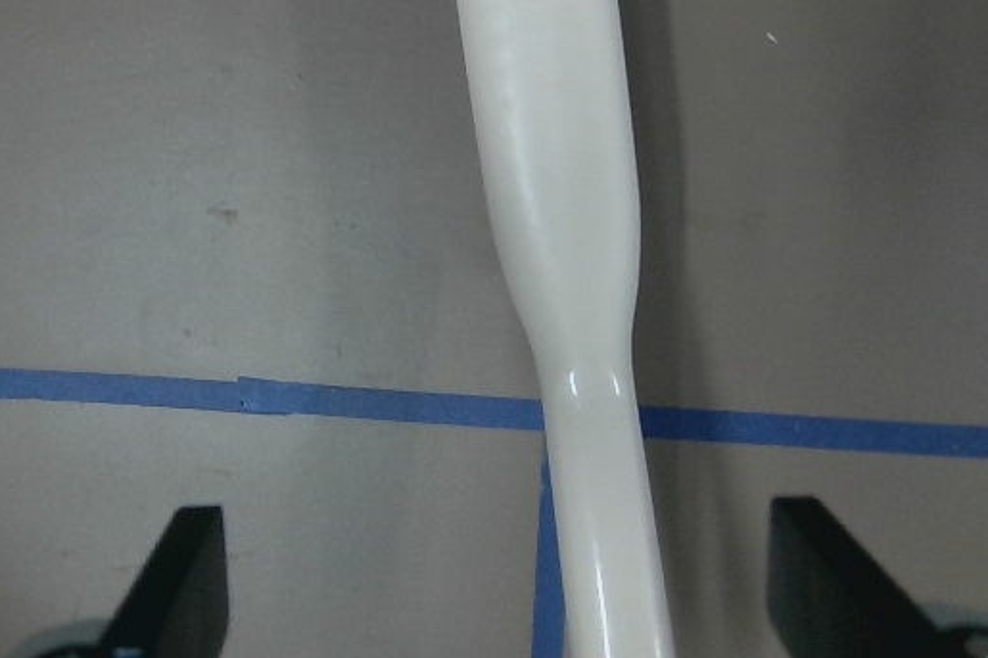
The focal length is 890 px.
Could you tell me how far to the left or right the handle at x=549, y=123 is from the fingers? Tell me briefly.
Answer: Roughly 16 mm right for the handle at x=549, y=123.
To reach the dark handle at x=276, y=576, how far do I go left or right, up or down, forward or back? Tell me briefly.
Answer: No dark handle in view, so I can't say.
